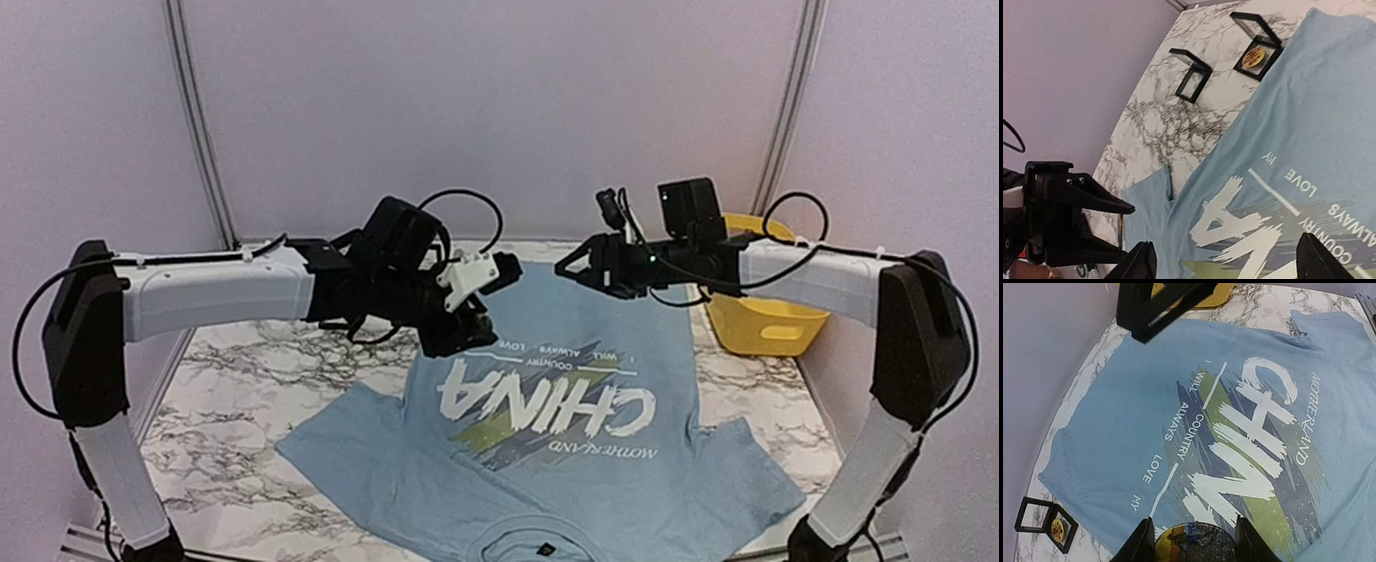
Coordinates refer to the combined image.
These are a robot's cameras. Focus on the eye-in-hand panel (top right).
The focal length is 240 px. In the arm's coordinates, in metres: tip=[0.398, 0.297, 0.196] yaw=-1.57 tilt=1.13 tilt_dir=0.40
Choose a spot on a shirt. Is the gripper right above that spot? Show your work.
Shirt: at (1350, 126)
Going straight down, the gripper lands at: (1329, 249)
Offset right in the image ≈ 0.050 m
Offset up in the image ≈ 0.130 m
Image right, in the arm's axes = (cos(yaw), sin(yaw)) = (cos(-1.57), sin(-1.57)) = (0.001, -1.000)
Image up, in the arm's axes = (-sin(yaw), cos(yaw)) = (1.000, 0.001)
Move = offset right · image right + offset up · image up = 0.050 · (0.001, -1.000) + 0.130 · (1.000, 0.001) = (0.130, -0.050) m
New position = tip + move = (0.398, 0.297) + (0.130, -0.050) = (0.528, 0.247) m
Length of the move = √(0.130² + (-0.050)²) = 0.139 m
Lined up (within 0.02 m)? 0.139 ≥ 0.02, so no
